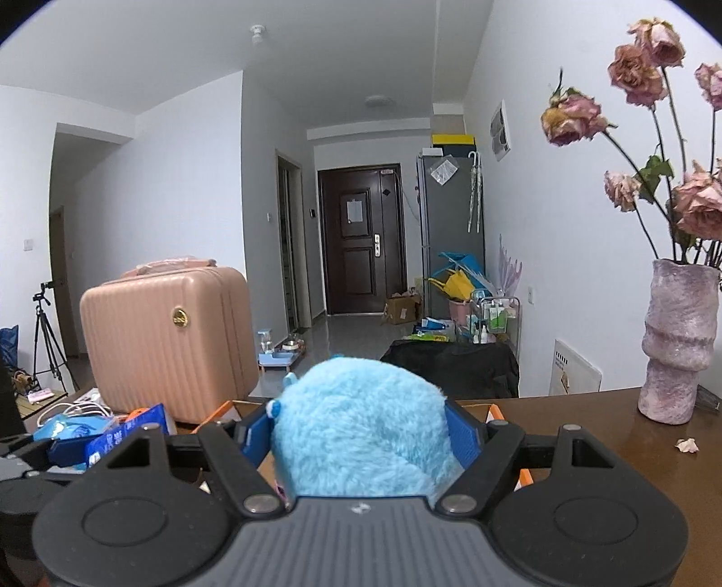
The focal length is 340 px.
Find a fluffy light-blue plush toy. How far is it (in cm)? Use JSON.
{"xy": [362, 433], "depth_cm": 10.4}
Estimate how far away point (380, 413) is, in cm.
11.1
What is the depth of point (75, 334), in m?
3.125
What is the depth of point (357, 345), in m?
3.453
